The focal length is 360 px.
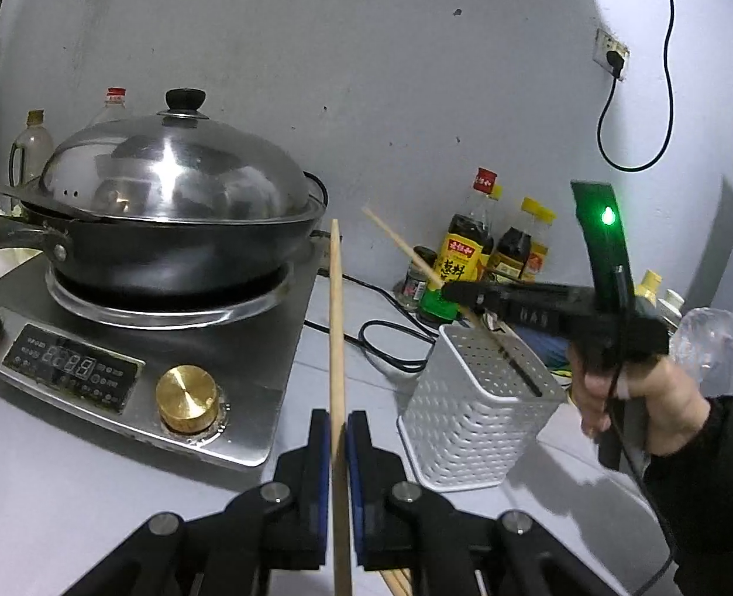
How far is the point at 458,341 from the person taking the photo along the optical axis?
296mm

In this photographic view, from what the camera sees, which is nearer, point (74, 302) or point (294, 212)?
point (74, 302)

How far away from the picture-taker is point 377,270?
2.174 ft

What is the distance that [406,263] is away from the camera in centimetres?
65.9

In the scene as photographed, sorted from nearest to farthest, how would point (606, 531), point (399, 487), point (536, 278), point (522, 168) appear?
1. point (399, 487)
2. point (606, 531)
3. point (522, 168)
4. point (536, 278)

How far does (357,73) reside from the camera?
1.675ft

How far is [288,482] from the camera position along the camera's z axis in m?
0.08

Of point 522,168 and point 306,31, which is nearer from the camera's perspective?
point 306,31

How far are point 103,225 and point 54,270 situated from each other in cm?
15.1

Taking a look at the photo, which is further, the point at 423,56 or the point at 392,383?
the point at 423,56

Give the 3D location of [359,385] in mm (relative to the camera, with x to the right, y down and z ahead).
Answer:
(-7, 97, 392)

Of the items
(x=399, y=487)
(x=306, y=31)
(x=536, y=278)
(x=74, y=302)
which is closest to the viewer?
(x=399, y=487)

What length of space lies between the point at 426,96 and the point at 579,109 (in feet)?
1.04

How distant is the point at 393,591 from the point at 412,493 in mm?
190

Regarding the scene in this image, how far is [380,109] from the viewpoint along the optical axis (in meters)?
0.54

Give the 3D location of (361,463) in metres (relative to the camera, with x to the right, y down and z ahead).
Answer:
(-0.001, 0.044, 0.089)

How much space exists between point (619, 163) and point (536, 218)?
27.4 centimetres

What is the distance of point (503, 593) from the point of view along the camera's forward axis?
0.05 metres

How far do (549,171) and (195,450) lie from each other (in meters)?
0.70

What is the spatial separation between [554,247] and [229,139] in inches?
24.94

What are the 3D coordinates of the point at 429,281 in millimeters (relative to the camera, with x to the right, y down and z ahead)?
(100, -27, 565)

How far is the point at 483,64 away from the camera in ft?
1.67

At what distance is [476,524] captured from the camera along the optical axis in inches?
2.66
